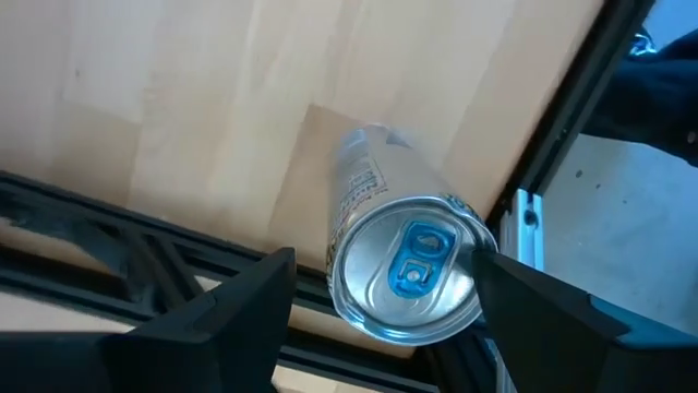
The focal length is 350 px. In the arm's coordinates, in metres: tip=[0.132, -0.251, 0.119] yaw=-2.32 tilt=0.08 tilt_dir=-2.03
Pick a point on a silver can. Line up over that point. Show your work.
Silver can: at (410, 268)
Where the gripper would land: (383, 258)
Error right in the picture ~ 0.008 m
Error up in the picture ~ -0.003 m
Picture right, in the arm's axes = (cos(yaw), sin(yaw)) = (cos(-2.32), sin(-2.32)) = (-0.681, -0.732)
Picture up, in the arm's axes = (-sin(yaw), cos(yaw)) = (0.732, -0.681)
Move = error right * picture right + error up * picture up = 0.008 * (-0.681, -0.732) + (-0.003) * (0.732, -0.681) = (-0.008, -0.004) m
New position = tip + move = (0.132, -0.251) + (-0.008, -0.004) = (0.124, -0.255) m
Length of the move = sqrt((-0.008)**2 + (-0.004)**2) = 0.009 m
Already lined up (within 0.02 m)? 0.009 < 0.02, so yes
